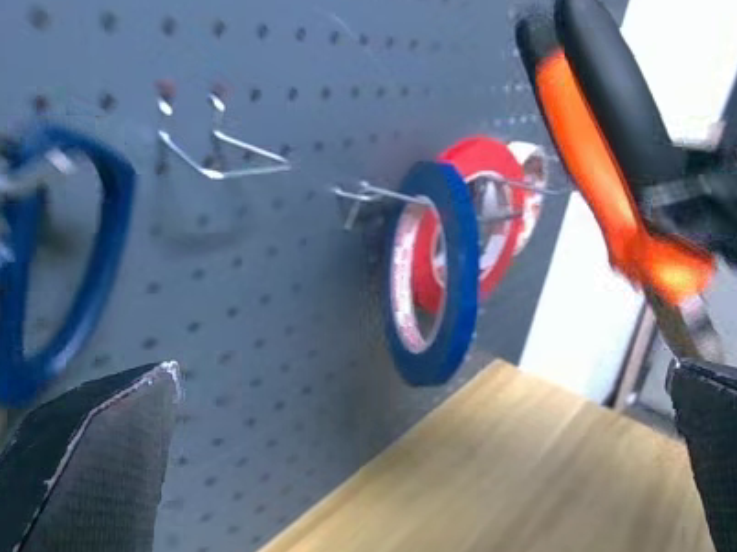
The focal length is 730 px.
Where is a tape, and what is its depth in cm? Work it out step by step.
Location: (439, 347)
Opposite edges: (430, 162), (430, 386)
Size in the image = 386 - 162 = 224 px
True size ~ 11.3 cm
Depth = focal length * true size / size in the image = 730 * 11.3 / 224 = 36.8 cm
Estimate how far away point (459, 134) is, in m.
0.438
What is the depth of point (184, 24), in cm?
24.1
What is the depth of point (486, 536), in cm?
49.0
